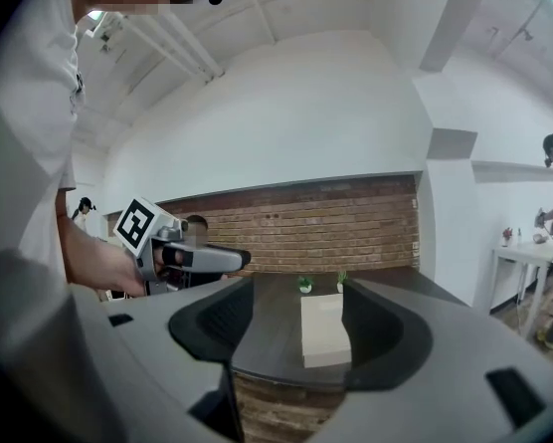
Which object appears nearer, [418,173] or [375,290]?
[375,290]

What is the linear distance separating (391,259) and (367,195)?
19.54 inches

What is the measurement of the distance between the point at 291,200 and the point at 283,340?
88.5cm

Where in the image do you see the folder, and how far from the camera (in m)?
[325,330], 0.419 m

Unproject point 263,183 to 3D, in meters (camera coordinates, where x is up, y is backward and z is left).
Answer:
(0.267, -1.046, 0.098)

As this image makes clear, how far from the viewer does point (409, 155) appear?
69.9cm

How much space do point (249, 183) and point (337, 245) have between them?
0.785 meters

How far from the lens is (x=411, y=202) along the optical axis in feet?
2.679

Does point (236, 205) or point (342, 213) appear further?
point (236, 205)

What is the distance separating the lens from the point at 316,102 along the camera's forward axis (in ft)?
2.926

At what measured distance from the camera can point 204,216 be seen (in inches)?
56.11

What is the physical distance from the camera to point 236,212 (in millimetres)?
1294

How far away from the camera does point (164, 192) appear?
4.754 feet

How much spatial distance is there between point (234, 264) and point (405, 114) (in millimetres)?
1333

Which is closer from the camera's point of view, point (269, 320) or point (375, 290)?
point (375, 290)

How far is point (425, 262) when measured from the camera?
0.726m

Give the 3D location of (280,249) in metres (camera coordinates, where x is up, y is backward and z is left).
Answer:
(-0.216, -1.161, -0.033)

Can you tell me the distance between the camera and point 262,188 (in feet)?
3.954
